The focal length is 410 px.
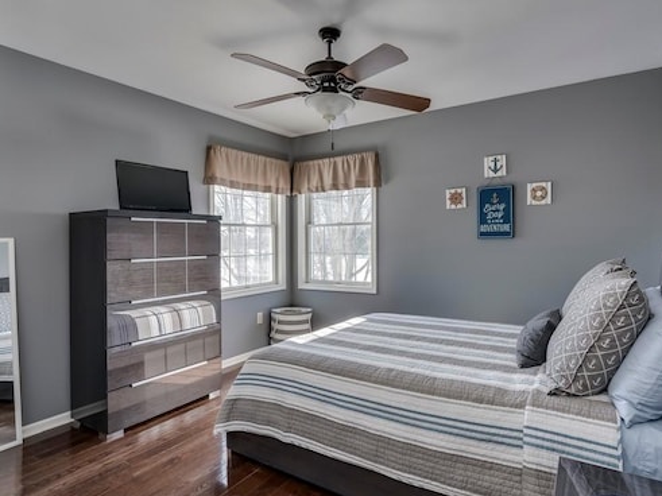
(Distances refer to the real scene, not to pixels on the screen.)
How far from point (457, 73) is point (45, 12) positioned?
8.61 ft

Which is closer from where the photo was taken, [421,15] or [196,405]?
[421,15]

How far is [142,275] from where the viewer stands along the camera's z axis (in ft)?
9.98

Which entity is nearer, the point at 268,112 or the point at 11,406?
the point at 11,406

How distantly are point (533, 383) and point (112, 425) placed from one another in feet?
8.62

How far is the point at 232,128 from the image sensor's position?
14.0ft

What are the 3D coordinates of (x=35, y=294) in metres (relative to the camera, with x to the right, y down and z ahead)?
(-1.99, 0.31, 2.94)

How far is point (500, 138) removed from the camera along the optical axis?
11.9ft

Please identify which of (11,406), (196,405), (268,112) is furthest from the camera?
(268,112)

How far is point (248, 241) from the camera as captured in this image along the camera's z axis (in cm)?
459

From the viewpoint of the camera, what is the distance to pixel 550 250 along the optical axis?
3406 mm

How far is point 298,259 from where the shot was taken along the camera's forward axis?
4952 millimetres

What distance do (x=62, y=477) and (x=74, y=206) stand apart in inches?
69.9

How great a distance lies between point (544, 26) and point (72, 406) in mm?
4046

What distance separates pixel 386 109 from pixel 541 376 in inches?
113

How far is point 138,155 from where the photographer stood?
3.49 m

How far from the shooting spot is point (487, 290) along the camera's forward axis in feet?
12.1

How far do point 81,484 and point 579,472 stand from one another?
2.42 metres

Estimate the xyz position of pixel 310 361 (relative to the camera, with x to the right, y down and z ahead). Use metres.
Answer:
(-0.10, 0.62, 2.26)

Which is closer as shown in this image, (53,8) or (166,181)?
(53,8)

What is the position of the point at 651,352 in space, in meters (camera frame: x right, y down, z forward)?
(1.16, 0.38, 1.43)

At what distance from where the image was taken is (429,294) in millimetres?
4037

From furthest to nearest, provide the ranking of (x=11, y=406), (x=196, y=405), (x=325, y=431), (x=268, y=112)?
1. (x=268, y=112)
2. (x=196, y=405)
3. (x=11, y=406)
4. (x=325, y=431)
